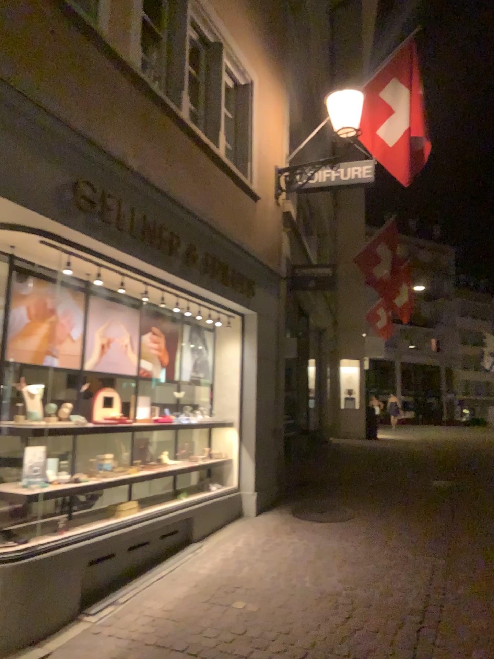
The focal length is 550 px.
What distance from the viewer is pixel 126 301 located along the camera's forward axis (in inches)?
197

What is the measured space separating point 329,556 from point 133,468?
182cm

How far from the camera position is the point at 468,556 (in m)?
4.62

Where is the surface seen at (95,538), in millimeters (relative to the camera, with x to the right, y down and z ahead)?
(-1040, 1486, 3818)

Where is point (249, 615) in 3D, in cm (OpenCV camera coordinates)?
(2, 190, 359)

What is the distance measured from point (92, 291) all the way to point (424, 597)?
341 cm

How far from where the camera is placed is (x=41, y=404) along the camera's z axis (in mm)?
3840

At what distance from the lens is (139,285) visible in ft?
15.1

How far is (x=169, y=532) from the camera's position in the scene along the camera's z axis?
15.8 ft

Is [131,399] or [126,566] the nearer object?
[126,566]

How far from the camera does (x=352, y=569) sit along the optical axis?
438 cm

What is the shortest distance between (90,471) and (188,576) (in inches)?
43.4

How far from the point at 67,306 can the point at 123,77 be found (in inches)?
69.5

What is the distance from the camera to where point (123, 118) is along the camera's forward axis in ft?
13.5

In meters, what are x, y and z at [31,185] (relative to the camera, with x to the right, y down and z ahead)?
(-1.24, -0.79, 3.18)

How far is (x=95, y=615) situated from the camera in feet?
11.7

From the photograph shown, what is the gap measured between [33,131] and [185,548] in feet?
11.9

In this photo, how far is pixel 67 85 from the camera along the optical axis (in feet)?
11.5

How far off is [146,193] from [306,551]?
3.27m
